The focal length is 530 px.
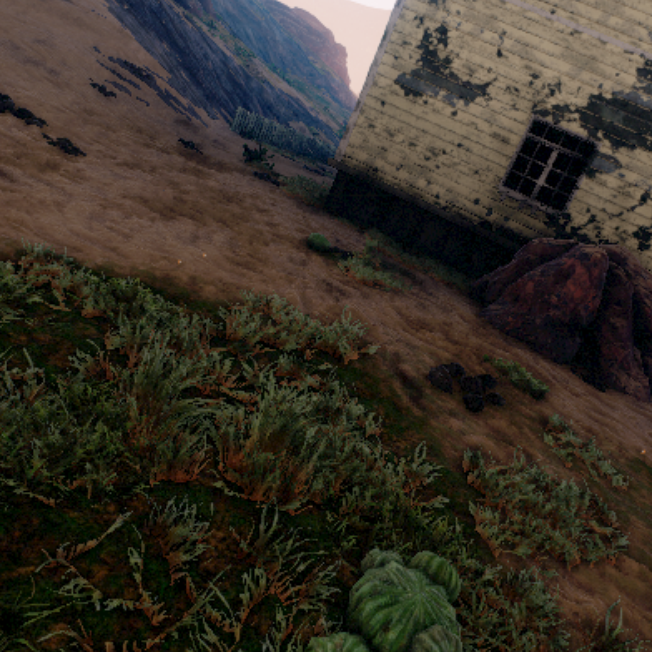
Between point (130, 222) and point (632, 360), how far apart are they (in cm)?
661

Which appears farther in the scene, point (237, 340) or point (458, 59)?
point (458, 59)

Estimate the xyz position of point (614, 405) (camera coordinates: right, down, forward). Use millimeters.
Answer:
(3427, 934, 5937)

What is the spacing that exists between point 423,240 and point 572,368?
500 cm

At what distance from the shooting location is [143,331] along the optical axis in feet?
9.71

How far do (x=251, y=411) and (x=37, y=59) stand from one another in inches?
407

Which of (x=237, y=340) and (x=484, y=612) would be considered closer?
(x=484, y=612)

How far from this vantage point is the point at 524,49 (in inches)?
373

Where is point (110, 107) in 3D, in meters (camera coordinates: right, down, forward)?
(-4.06, -4.23, 10.77)

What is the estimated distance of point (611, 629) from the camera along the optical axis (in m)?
2.26

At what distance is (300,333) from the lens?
3.91m

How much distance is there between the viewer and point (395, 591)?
1689mm

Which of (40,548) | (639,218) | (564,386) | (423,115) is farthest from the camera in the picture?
(423,115)

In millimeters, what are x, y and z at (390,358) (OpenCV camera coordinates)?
(559, 268, 4442)

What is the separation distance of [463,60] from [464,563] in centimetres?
1003

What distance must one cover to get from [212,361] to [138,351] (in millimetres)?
378

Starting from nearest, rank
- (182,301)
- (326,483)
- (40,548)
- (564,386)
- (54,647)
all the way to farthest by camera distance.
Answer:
(54,647), (40,548), (326,483), (182,301), (564,386)

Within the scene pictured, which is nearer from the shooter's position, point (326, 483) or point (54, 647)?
point (54, 647)

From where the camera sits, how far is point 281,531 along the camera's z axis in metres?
2.15

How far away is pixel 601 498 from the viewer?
124 inches

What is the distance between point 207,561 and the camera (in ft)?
6.16

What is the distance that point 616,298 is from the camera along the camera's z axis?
719 cm

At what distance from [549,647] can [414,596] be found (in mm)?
717
